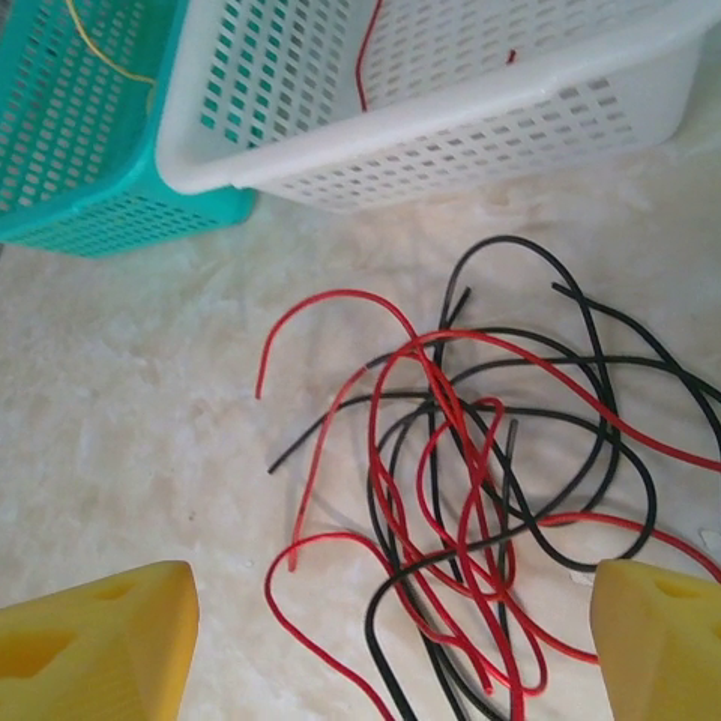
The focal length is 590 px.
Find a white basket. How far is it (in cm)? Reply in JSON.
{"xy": [262, 113], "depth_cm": 33.1}
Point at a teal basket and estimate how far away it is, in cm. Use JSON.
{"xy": [54, 173], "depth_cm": 49.4}
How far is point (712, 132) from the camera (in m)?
0.26
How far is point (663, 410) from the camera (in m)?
0.23
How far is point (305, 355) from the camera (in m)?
0.35
